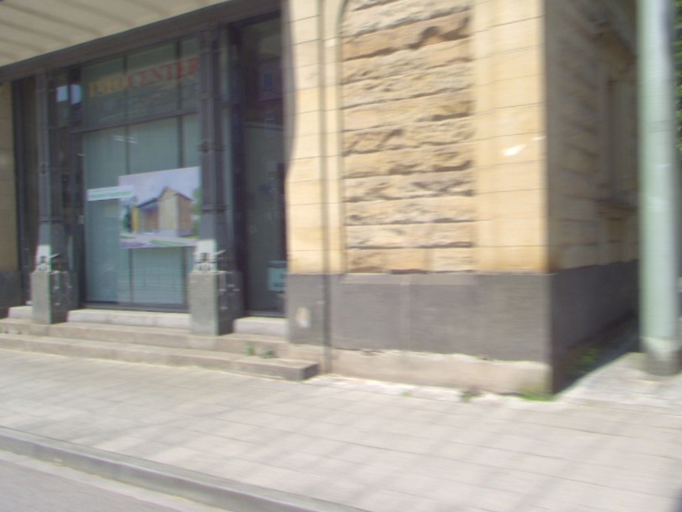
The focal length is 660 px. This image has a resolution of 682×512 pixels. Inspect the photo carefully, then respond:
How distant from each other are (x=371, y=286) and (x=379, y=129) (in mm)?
1503

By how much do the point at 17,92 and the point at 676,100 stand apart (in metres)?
10.1

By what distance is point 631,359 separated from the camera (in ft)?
21.6

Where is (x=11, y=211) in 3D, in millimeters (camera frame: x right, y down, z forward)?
(-5285, -690, 11219)

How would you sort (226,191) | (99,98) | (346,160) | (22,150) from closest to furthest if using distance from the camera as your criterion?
(346,160) < (226,191) < (99,98) < (22,150)

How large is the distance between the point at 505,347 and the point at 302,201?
105 inches

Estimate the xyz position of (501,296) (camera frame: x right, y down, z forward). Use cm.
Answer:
(142, 34, 571)

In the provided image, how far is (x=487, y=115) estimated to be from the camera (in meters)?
5.84

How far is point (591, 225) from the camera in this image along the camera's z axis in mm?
6778

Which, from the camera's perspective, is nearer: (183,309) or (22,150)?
(183,309)

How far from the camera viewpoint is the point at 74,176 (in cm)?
1047

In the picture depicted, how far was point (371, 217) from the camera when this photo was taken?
21.9 ft

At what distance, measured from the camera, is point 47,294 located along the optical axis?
10.0m

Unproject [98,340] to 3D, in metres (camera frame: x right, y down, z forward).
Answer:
(-3.22, 1.09, 9.18)

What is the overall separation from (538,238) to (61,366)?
5.90 metres

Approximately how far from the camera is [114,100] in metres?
10.1

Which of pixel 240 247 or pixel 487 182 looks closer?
pixel 487 182

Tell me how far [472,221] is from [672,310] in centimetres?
207

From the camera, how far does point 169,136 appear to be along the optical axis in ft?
31.0

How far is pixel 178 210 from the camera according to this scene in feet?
30.0

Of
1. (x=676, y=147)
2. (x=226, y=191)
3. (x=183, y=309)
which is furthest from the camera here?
(x=183, y=309)

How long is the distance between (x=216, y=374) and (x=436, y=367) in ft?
8.18

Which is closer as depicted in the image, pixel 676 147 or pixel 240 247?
pixel 676 147
